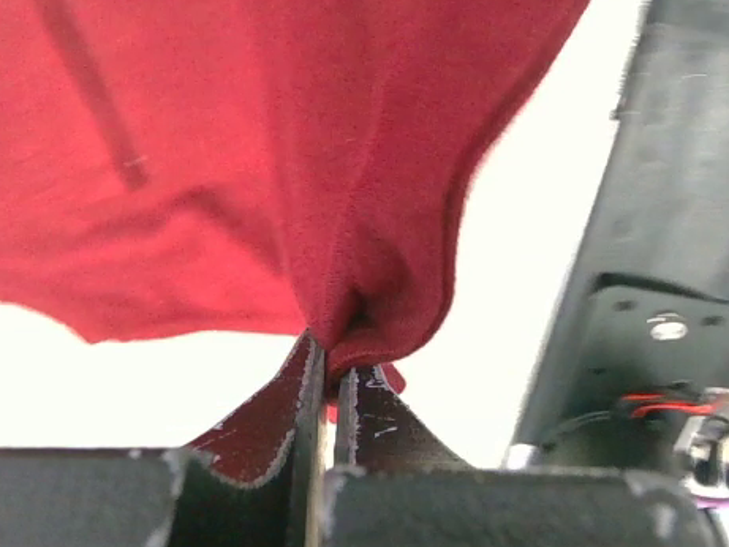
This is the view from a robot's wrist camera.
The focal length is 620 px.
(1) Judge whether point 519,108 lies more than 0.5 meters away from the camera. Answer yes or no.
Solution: no
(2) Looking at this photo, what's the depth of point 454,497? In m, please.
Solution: approximately 0.03 meters
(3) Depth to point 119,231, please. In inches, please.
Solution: approximately 13 inches
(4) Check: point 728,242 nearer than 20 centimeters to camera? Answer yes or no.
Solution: no
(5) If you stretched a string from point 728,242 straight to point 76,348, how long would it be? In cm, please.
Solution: approximately 35 centimeters
